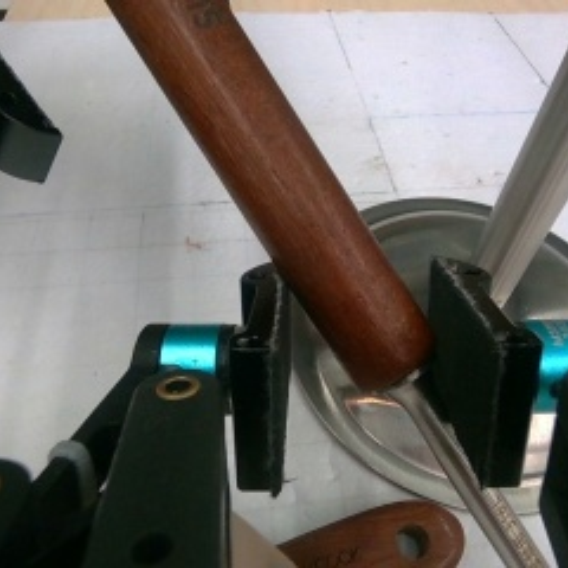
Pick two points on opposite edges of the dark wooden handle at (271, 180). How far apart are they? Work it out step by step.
Actual size ≈ 1.7 cm
Opposite edges: (236, 203), (318, 151)
Size in the image = sqrt((318 - 236)^2 + (203 - 151)^2) = 97 px
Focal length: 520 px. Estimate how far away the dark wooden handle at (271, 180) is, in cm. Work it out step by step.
Distance from the camera = focal length * actual size / size in the image = 520 * 1.7 / 97 = 9.1 cm
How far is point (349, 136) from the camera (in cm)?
29.1
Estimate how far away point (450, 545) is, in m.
0.150
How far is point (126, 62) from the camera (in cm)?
32.6
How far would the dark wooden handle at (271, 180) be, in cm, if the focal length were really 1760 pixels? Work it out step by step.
Distance from the camera = focal length * actual size / size in the image = 1760 * 1.7 / 97 = 30.8 cm
